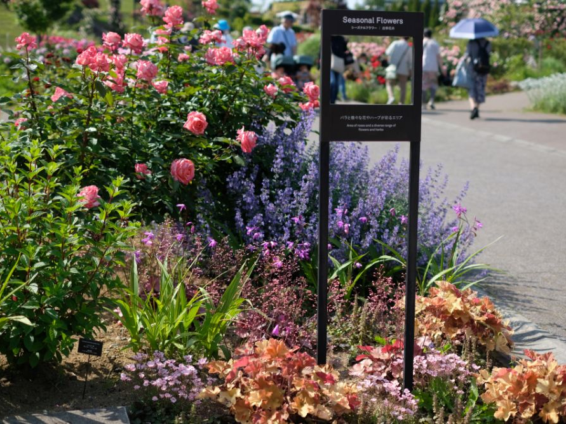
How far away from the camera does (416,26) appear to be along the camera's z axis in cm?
321

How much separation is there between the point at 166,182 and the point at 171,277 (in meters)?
1.04

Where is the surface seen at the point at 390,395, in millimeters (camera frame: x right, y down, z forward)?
(492, 838, 3347)

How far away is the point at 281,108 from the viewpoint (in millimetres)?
5228

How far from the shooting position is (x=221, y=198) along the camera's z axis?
5086 millimetres

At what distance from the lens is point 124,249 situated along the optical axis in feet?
11.1

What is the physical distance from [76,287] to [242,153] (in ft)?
6.62

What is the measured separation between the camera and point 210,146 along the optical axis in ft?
15.3

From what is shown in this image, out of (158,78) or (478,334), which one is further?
(158,78)

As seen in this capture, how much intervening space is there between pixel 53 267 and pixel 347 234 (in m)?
2.05

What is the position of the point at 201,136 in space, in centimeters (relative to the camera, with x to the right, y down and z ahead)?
(-53, -50, 481)

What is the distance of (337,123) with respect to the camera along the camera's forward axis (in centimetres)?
320

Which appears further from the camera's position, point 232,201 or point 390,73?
point 390,73

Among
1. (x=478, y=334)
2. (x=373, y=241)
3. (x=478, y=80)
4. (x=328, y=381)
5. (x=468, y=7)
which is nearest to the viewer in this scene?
(x=328, y=381)

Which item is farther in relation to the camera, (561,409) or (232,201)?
(232,201)

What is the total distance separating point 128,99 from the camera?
4914mm

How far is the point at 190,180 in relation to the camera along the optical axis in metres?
4.52

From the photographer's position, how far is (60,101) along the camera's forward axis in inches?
173

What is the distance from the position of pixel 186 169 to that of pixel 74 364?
4.18 ft

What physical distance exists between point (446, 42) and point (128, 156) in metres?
26.1

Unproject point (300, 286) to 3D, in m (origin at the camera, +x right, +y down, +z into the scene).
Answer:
(0.10, 0.44, 4.30)

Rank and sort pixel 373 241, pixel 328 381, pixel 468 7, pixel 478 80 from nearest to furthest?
pixel 328 381 < pixel 373 241 < pixel 478 80 < pixel 468 7

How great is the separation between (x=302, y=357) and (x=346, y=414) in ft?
1.09
